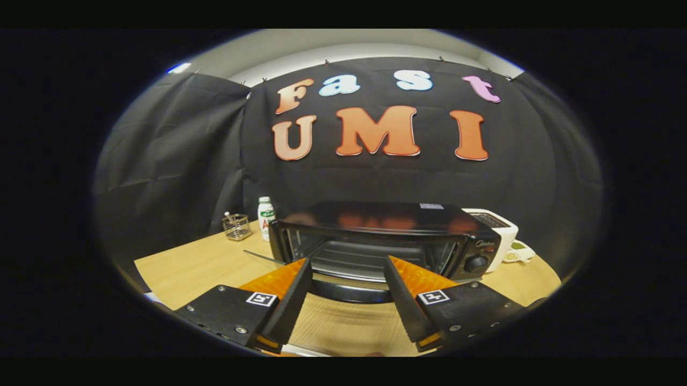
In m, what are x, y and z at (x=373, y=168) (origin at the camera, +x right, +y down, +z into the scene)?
(0.126, -0.176, 0.820)

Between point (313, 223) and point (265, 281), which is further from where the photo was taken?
point (313, 223)

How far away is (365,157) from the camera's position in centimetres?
82.2

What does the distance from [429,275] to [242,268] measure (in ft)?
1.60

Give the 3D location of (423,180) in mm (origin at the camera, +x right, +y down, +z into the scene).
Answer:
(350, -105, 754)

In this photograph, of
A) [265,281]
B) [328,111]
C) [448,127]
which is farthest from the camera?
[328,111]

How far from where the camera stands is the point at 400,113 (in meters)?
0.71

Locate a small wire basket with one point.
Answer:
(236, 226)

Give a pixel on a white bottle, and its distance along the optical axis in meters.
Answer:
(265, 217), 0.596 meters

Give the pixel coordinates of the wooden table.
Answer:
(204, 265)

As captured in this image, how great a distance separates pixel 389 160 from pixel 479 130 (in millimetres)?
505

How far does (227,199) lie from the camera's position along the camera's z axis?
1015mm

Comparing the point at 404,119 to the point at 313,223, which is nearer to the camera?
the point at 313,223

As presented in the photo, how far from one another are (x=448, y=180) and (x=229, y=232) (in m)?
1.00

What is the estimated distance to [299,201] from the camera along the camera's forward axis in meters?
1.01

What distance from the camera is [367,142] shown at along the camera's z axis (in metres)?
0.80

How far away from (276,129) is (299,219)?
94.7 centimetres

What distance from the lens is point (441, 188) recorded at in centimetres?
73.0

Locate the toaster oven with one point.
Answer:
[384,241]

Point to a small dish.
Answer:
(518, 252)

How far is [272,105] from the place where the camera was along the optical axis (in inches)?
36.91

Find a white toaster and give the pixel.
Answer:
(496, 225)

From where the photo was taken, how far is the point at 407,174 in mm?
773
